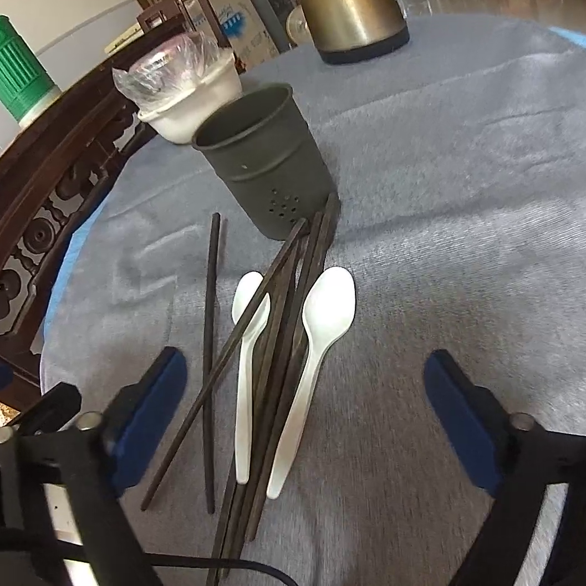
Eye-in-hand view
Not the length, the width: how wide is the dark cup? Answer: 7.1 centimeters.
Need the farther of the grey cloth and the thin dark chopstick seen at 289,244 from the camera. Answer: The thin dark chopstick.
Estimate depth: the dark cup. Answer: 20.7 centimeters.
